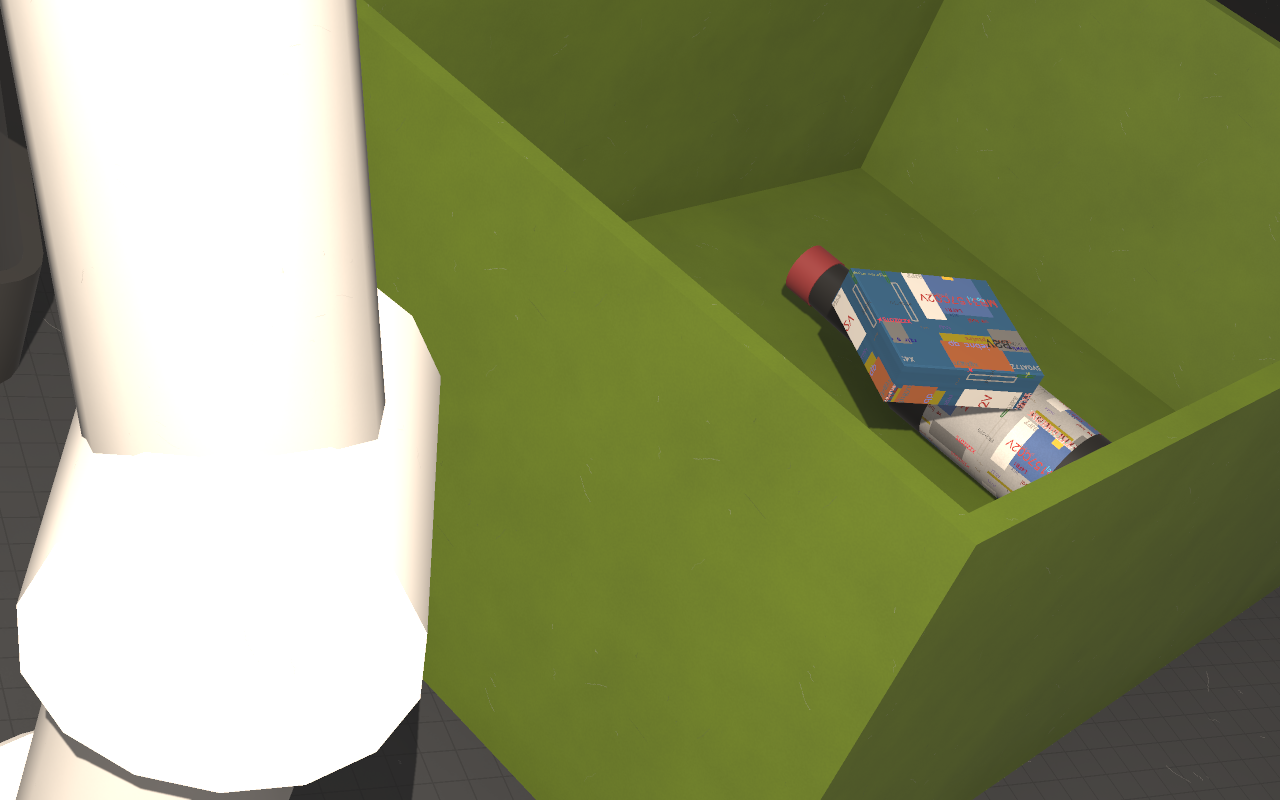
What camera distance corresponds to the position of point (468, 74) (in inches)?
36.82

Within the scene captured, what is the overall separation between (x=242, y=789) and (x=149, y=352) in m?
0.130

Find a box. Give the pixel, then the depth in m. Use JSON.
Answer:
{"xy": [936, 340], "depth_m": 0.976}

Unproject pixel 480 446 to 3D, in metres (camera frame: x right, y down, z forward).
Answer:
(-0.059, 0.017, 0.729)

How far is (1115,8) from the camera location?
115.9cm

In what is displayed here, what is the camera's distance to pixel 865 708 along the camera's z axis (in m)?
0.635

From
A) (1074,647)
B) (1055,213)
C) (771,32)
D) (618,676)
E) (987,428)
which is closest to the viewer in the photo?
(618,676)

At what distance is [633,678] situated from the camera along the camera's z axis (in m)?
0.703

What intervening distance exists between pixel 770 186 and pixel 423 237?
534mm

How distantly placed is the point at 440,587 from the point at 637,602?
4.07 inches

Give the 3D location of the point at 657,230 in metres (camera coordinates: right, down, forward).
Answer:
(0.010, -0.098, 1.135)

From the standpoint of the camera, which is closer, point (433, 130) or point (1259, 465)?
point (433, 130)

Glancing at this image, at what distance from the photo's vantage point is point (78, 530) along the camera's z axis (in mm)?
464

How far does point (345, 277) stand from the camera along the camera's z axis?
46.8cm

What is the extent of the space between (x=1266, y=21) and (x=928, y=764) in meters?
4.290

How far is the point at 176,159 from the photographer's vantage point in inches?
16.70

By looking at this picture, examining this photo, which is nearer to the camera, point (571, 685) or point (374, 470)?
point (374, 470)

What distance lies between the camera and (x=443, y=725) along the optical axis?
766mm
